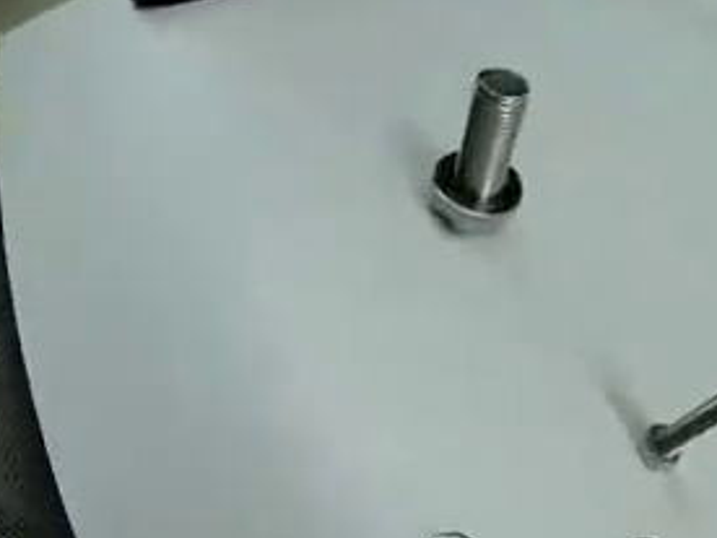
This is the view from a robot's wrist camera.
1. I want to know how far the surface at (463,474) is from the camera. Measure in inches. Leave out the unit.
6.5
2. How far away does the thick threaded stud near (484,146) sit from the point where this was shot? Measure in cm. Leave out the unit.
19.0
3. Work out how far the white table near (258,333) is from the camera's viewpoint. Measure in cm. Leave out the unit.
19.5
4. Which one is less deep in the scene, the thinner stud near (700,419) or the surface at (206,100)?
thinner stud near (700,419)
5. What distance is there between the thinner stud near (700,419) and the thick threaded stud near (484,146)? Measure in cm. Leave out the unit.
11.7
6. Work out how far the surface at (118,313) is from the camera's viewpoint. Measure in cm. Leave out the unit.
20.2
